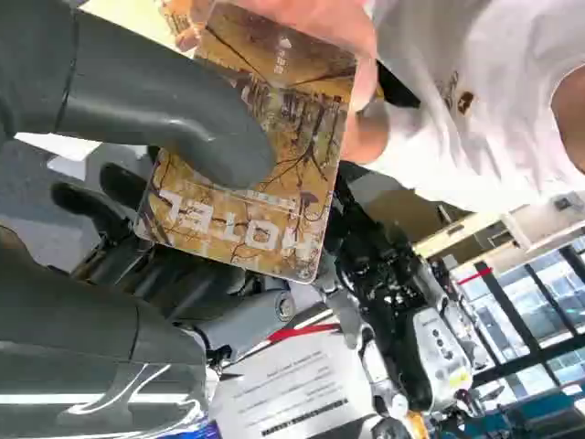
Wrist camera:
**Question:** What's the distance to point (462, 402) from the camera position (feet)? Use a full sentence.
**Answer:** The z-distance from the camera to point (462, 402) is 5.4 ft.

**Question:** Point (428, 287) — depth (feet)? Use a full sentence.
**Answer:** The depth of point (428, 287) is 6.2 ft.

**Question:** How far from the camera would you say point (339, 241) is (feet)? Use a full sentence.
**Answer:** The camera sees point (339, 241) at a depth of 6.3 ft.

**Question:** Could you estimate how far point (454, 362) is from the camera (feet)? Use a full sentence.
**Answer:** From the viewpoint of this photo, point (454, 362) is 5.3 ft away.

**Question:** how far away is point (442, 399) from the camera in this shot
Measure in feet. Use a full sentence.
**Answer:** The estimated depth of point (442, 399) from the camera is 5.1 ft.

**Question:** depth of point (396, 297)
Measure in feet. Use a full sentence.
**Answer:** From the viewpoint of this photo, point (396, 297) is 5.9 ft away.

